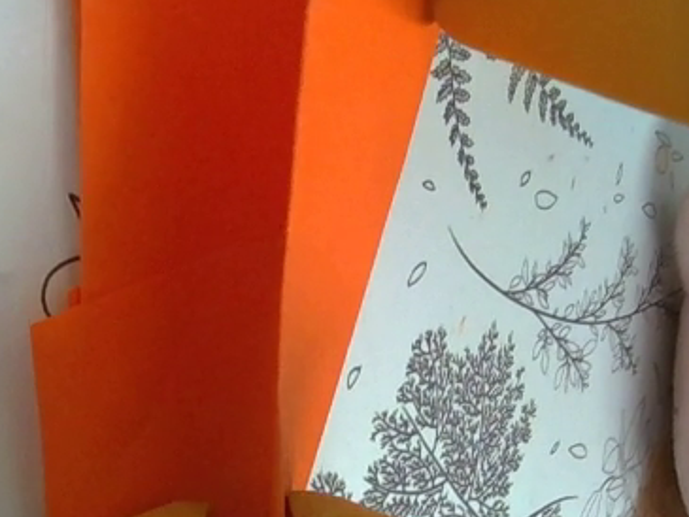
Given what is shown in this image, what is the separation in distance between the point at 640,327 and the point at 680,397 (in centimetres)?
2.0

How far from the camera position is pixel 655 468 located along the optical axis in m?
0.210

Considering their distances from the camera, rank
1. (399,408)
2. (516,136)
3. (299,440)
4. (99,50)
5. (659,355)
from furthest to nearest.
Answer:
(659,355), (516,136), (399,408), (299,440), (99,50)

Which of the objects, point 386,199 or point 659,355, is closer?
point 386,199

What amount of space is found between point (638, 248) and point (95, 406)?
6.00 inches

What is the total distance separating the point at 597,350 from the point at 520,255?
0.043m

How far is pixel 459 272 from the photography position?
13.6 cm

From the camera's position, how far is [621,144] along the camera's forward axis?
18.1cm

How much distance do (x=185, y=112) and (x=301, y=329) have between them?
0.034m

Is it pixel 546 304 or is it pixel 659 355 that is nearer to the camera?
pixel 546 304

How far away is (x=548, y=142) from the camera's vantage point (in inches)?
6.17

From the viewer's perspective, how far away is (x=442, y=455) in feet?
0.446

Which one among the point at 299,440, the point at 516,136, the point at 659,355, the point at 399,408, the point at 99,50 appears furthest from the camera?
the point at 659,355

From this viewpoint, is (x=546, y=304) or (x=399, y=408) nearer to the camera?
(x=399, y=408)

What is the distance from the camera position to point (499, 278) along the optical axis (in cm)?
14.6

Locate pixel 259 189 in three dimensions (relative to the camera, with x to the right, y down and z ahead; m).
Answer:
(-0.009, -0.007, 0.076)

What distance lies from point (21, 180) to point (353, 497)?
7.3 cm

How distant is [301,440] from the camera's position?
0.103 m

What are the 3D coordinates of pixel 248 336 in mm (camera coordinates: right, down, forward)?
(-10, 8, 78)

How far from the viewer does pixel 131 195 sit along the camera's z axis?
2.94 inches

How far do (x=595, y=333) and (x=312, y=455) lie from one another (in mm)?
93

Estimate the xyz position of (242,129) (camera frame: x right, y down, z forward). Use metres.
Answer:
(-0.010, -0.013, 0.075)

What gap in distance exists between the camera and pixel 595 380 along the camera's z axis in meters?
0.179
